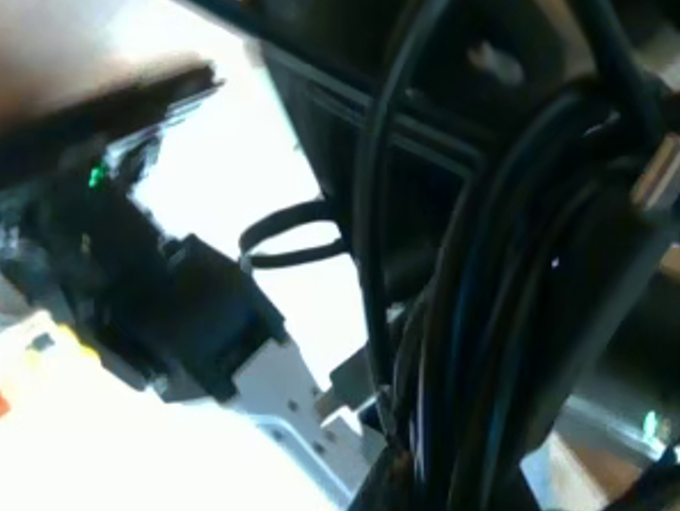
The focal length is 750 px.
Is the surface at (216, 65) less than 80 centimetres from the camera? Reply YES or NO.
YES
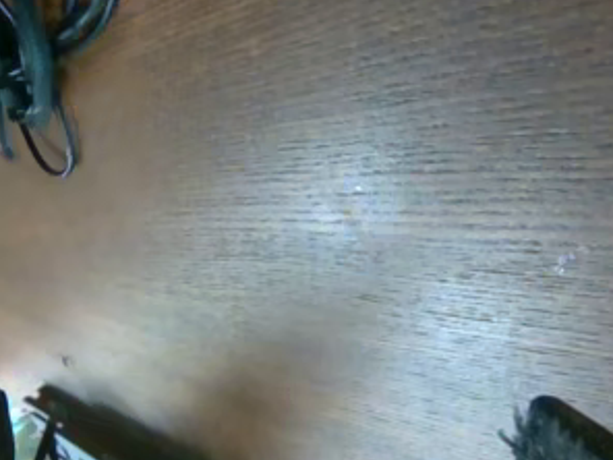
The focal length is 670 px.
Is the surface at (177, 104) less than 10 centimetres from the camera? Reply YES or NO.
NO
